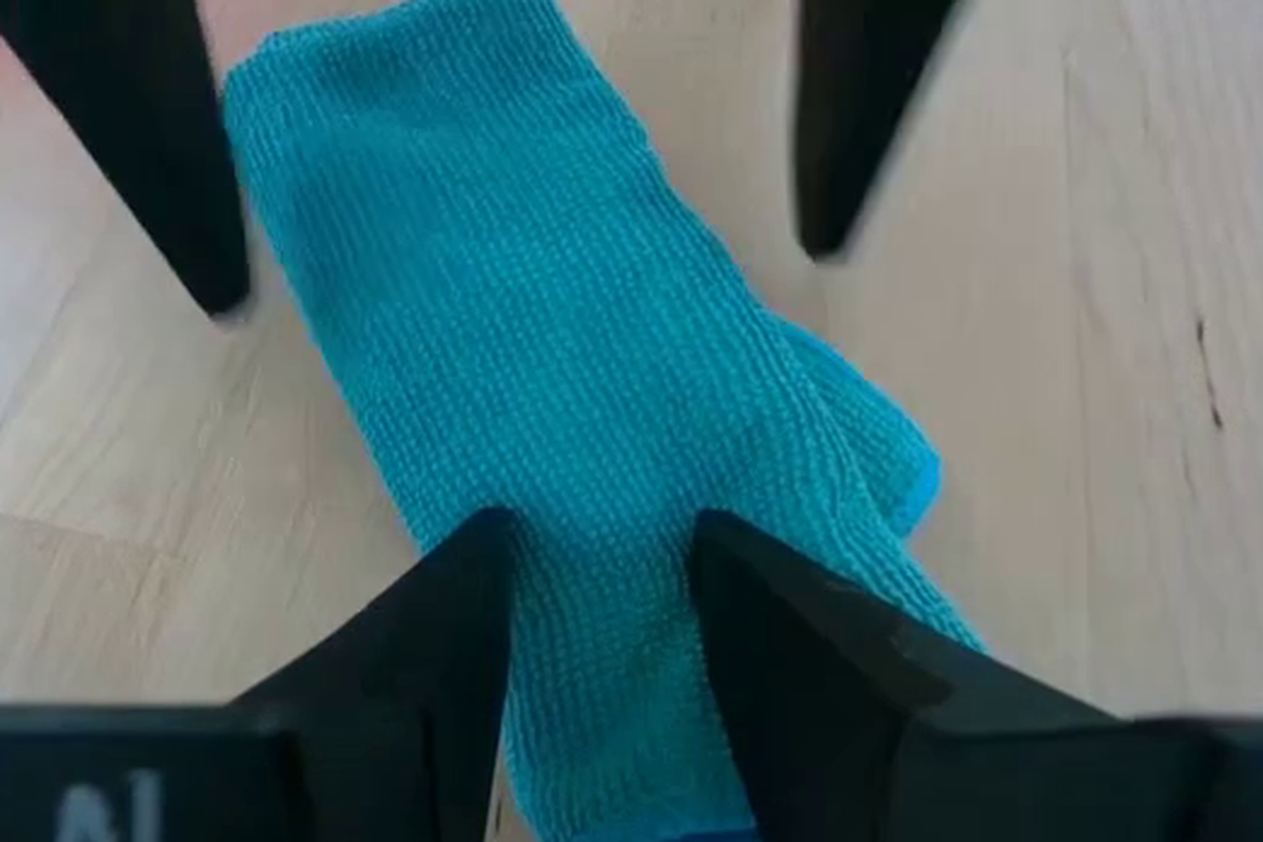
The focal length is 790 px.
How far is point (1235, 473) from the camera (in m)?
0.129
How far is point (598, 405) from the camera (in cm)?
11.8
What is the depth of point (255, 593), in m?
0.129
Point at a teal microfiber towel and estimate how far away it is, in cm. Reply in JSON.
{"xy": [581, 388], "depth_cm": 12.0}
